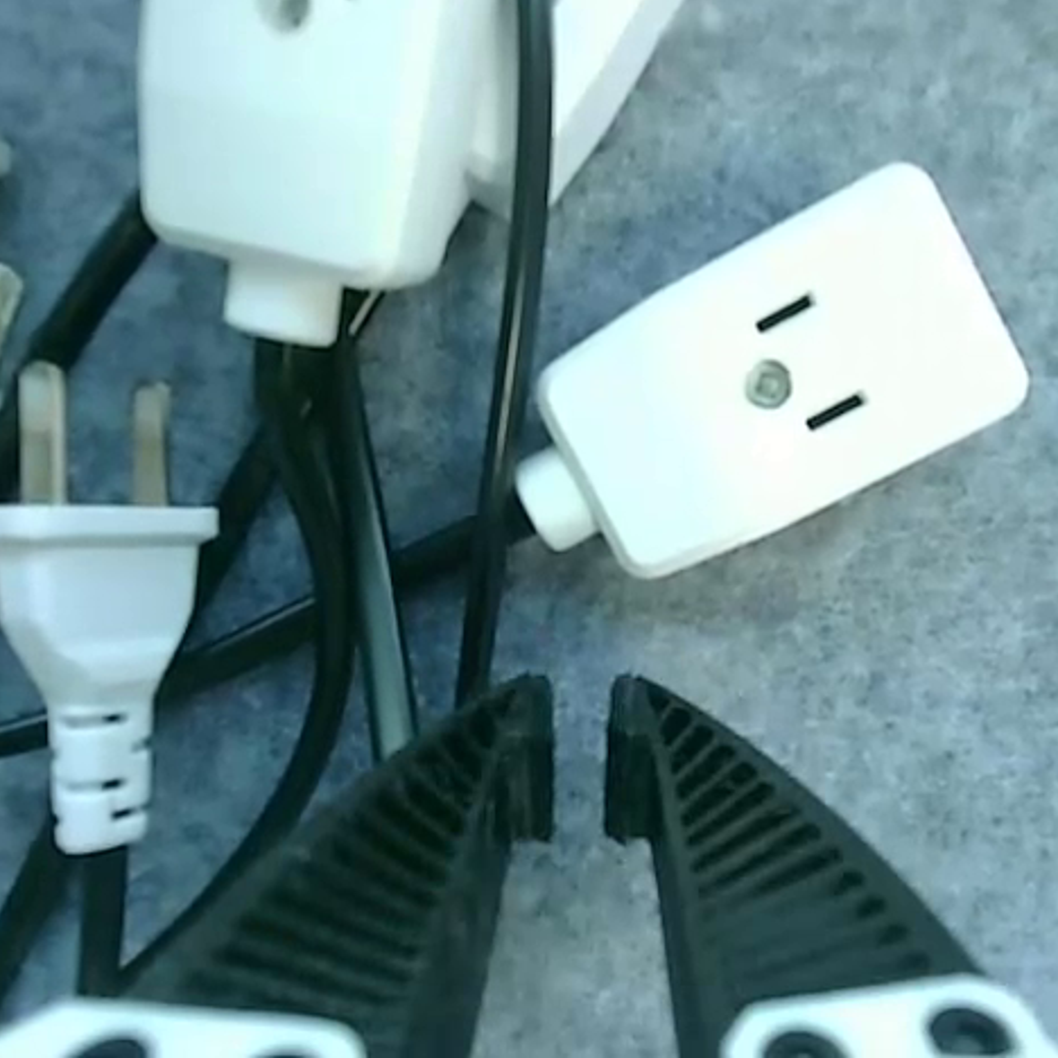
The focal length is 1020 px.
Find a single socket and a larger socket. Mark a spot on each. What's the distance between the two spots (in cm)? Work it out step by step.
Single socket: pixel (792, 394), depth ≈ 11.3 cm
Larger socket: pixel (306, 123), depth ≈ 9.9 cm
Gap in the image plane ≈ 5.5 cm
Depth gap = 11.3 − 9.9 = 1.4 cm
Total distance = √(gap in the image plane² + depth gap²) = √(5.5² + 1.4²) = 5.7 cm
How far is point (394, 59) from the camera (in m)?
0.098
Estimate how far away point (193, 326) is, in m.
0.131
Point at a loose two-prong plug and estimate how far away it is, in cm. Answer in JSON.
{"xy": [87, 575], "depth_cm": 10.6}
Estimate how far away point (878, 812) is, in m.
0.130
